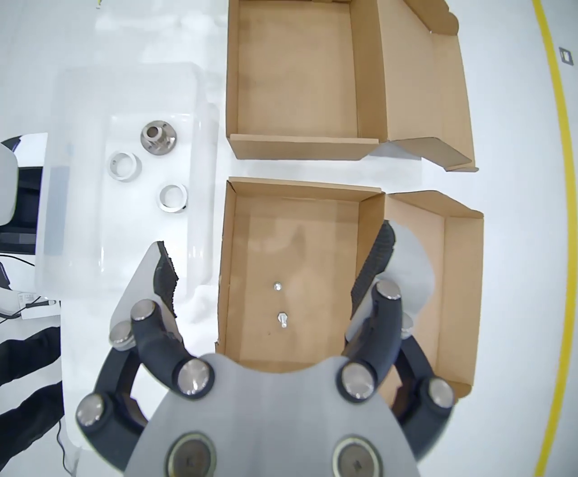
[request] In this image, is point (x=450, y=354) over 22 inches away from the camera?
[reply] No.
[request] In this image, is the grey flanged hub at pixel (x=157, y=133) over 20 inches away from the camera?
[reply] No.
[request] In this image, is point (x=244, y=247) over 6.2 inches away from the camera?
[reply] Yes.
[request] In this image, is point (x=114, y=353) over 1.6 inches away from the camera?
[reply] Yes.
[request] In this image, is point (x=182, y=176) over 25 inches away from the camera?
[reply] No.
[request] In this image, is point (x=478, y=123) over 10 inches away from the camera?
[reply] Yes.
